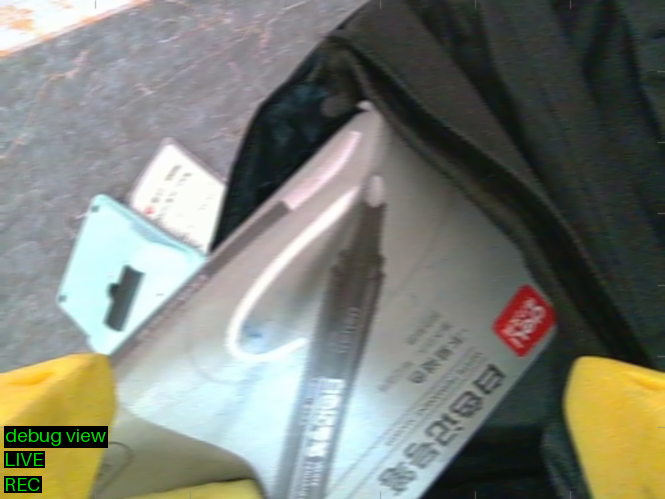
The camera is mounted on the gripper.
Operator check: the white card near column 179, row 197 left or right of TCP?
left
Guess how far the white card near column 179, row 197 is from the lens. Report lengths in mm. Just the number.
445
